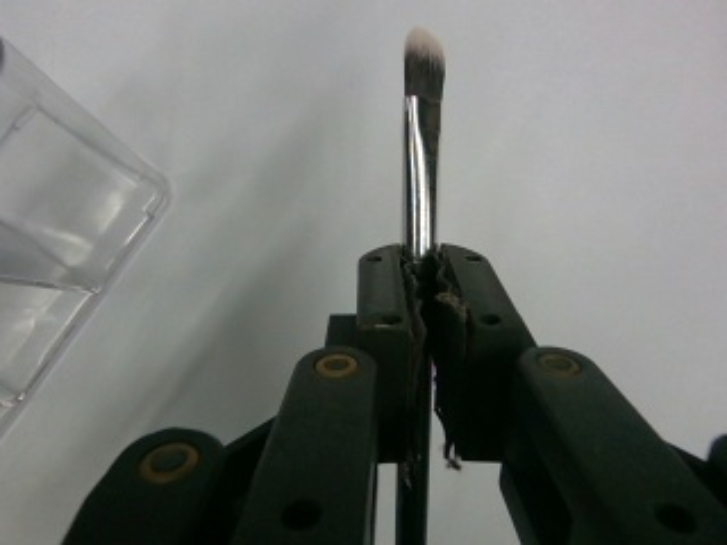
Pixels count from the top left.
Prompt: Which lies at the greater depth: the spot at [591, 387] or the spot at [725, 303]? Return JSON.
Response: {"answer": "spot at [725, 303]"}

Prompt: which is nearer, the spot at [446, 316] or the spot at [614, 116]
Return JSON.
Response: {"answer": "spot at [446, 316]"}

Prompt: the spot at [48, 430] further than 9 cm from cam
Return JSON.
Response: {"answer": true}

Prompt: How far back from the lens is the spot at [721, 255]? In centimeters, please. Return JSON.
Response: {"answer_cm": 17.6}

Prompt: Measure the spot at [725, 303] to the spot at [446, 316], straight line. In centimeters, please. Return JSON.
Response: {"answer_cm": 14.5}

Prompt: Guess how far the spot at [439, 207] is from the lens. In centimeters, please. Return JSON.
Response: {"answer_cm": 17.3}

